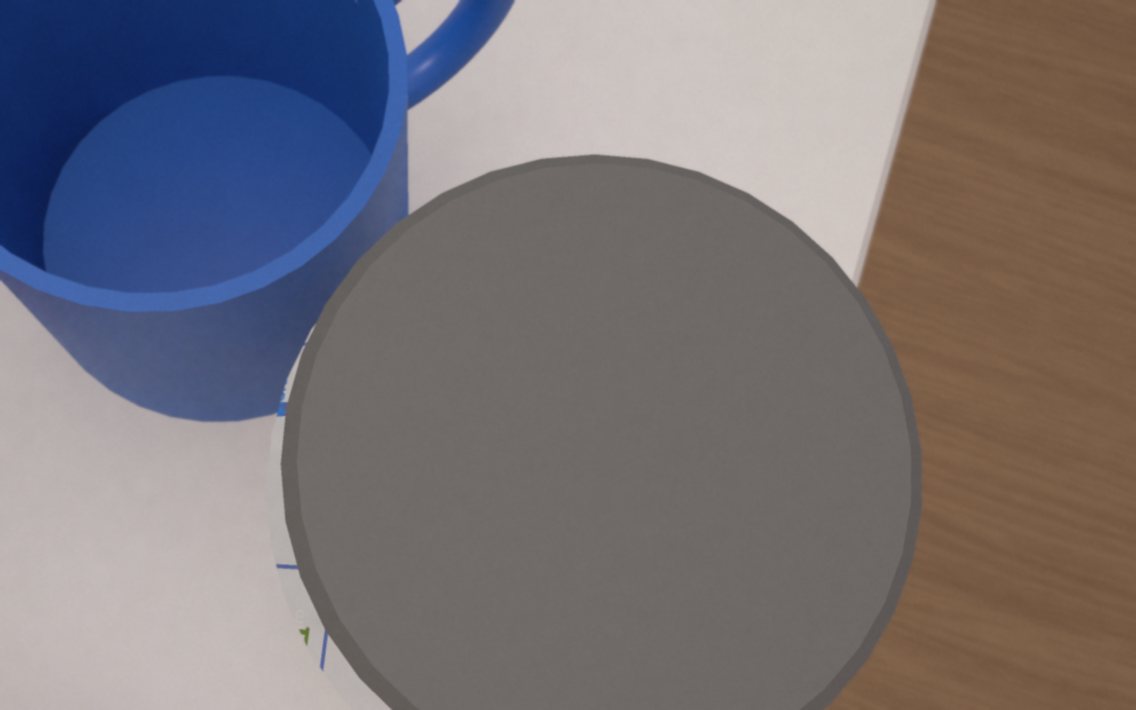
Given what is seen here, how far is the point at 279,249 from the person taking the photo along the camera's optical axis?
1.042 ft

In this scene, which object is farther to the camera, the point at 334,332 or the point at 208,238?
the point at 208,238

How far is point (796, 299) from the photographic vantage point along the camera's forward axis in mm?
179

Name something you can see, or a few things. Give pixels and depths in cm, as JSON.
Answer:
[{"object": "jar", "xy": [594, 454], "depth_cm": 17.2}]

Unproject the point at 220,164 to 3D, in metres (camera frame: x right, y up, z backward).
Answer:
(-0.076, 0.042, -0.321)

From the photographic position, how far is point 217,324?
9.44 inches

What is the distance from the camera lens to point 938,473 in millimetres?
1097

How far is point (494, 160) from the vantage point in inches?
13.06

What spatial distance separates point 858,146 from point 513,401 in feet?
0.63

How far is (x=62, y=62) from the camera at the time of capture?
0.29m

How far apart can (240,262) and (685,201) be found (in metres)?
0.16

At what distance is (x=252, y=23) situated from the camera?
0.983 feet

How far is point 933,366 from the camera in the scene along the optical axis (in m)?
1.12

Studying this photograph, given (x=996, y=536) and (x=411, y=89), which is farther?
(x=996, y=536)

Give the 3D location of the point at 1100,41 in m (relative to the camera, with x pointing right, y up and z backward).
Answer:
(0.435, 0.256, -1.200)

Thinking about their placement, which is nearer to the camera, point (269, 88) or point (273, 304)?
point (273, 304)

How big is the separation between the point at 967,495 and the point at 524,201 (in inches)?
38.30

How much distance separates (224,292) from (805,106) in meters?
0.17
